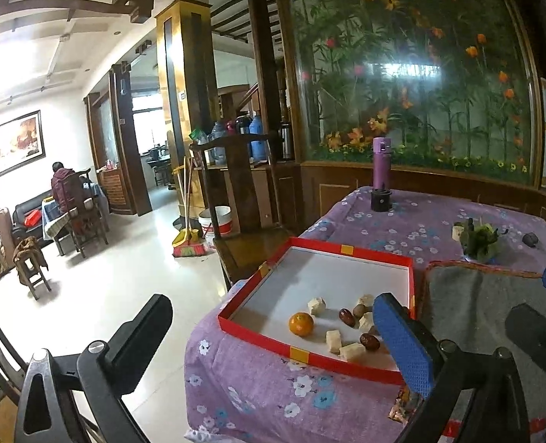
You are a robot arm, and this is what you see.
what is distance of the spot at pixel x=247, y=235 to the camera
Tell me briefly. Somewhere near 126 cm.
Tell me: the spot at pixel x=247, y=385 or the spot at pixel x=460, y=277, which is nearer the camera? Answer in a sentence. The closer one is the spot at pixel x=247, y=385.
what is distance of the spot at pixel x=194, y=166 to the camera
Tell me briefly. Roughly 209 cm.
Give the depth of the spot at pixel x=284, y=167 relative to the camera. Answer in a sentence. It's roughly 170 cm from the lens.
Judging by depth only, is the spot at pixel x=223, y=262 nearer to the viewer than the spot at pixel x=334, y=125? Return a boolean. true
